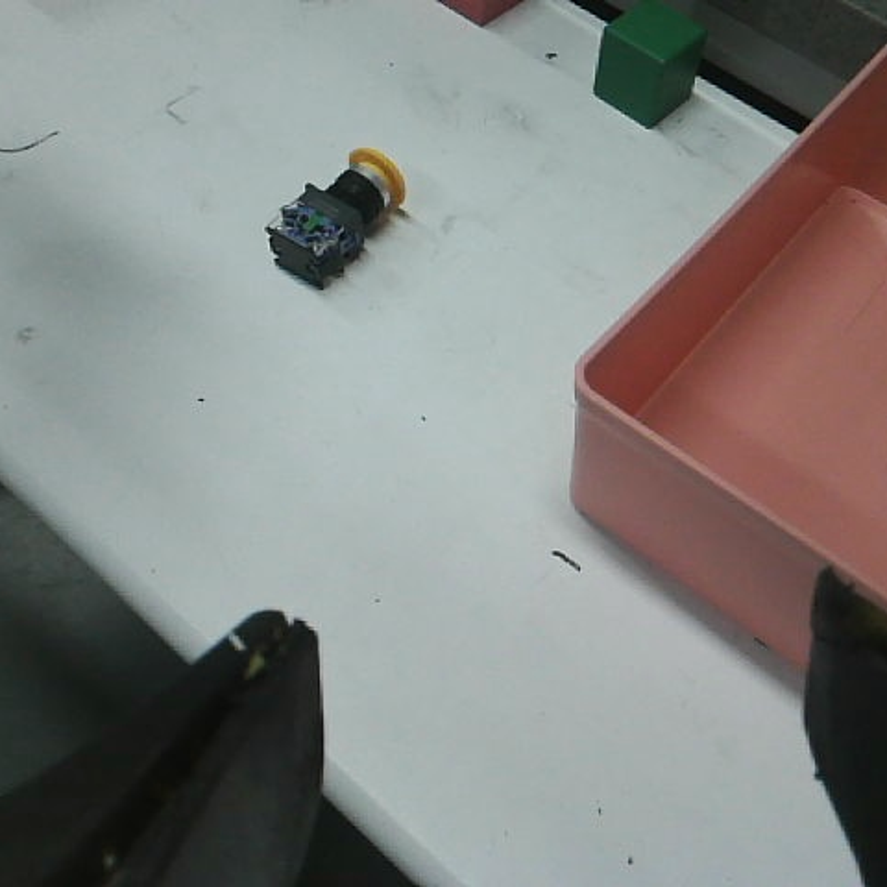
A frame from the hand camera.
Q1. How far apart are the fingertips and the pink bin located at (x=874, y=383), in centimetres?
A1. 42.3cm

